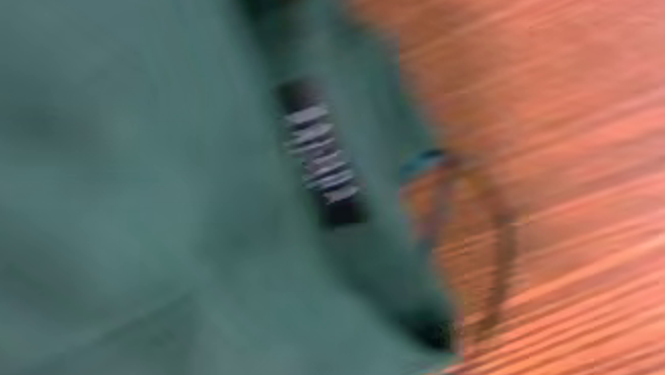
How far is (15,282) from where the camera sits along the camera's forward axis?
0.258 meters

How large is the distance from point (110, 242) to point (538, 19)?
170 millimetres

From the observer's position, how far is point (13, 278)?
25.8 cm

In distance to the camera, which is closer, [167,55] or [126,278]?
[167,55]

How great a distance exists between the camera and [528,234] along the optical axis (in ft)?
0.742

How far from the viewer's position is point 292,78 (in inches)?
8.82

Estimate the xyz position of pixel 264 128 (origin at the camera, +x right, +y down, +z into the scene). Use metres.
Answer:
(-0.023, -0.020, 0.230)

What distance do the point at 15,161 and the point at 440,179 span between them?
0.152 meters

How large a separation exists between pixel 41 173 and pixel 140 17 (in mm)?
68

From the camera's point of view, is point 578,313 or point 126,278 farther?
point 126,278

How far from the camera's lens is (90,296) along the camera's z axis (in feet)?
0.838

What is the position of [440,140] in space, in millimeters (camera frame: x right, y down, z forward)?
(37, -16, 222)

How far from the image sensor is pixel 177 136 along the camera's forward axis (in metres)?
0.235

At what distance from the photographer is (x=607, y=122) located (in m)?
0.213

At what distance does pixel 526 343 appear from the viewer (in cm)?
23.6

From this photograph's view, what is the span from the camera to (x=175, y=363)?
258 mm

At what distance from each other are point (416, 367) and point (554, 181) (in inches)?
3.40

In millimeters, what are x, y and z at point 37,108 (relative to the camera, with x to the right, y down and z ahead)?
(-102, -27, 239)

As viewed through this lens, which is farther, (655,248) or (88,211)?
(88,211)

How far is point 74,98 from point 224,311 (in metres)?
0.092

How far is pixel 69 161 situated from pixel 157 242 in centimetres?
4.2
